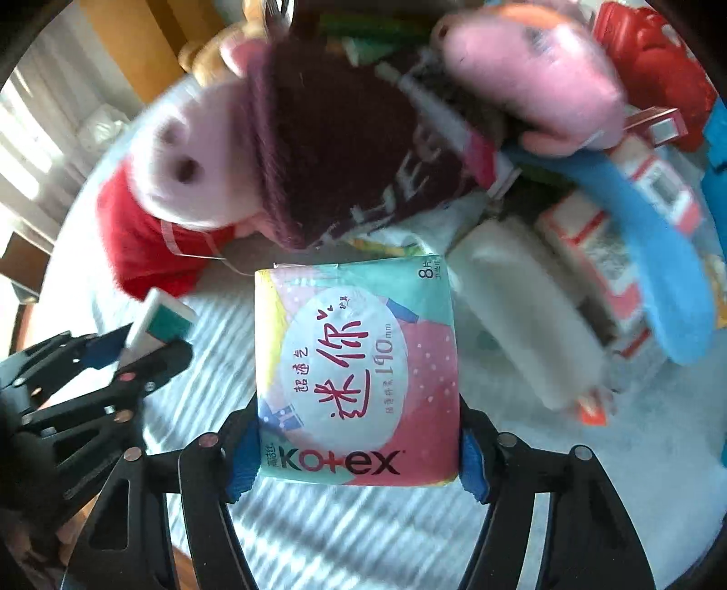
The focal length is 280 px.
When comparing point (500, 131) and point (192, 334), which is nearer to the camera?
point (500, 131)

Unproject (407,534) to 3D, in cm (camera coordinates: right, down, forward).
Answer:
(2.7, 12.8, 11.9)

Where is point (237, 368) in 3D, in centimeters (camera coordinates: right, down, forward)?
(-7.5, 3.7, 16.0)

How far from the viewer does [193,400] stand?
0.513ft

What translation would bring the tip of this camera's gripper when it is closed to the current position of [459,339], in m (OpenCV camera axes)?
(0.055, -0.020, 0.020)

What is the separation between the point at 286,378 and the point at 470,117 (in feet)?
0.459

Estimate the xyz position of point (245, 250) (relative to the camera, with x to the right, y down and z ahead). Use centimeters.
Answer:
(-8.0, -4.1, 18.3)

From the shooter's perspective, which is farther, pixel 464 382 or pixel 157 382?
pixel 464 382

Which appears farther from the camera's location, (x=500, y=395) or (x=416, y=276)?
(x=500, y=395)

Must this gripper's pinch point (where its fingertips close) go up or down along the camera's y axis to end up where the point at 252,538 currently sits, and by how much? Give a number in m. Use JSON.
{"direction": "down", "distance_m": 0.110}

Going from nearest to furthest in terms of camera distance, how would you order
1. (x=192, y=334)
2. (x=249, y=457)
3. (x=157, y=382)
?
(x=249, y=457) → (x=157, y=382) → (x=192, y=334)

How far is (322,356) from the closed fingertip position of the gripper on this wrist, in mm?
49

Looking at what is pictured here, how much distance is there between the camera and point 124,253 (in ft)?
0.384

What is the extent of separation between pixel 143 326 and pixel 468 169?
6.83 inches

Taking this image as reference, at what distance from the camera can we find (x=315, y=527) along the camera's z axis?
0.411 feet

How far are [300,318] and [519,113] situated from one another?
0.131 m

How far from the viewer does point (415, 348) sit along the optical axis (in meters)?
0.085

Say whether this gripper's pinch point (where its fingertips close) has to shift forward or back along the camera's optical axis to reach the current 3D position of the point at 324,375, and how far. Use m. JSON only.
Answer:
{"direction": "back", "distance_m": 0.044}

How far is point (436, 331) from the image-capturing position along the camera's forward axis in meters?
0.086

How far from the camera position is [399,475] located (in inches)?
3.01

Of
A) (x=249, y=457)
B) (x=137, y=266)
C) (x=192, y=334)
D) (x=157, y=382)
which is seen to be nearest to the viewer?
(x=249, y=457)

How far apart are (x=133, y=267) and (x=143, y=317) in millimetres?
41

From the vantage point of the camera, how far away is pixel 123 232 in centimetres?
10.9

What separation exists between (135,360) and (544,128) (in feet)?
0.754

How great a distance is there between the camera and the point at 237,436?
7.3cm

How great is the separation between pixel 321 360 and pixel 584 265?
0.129 meters

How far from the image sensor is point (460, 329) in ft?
0.496
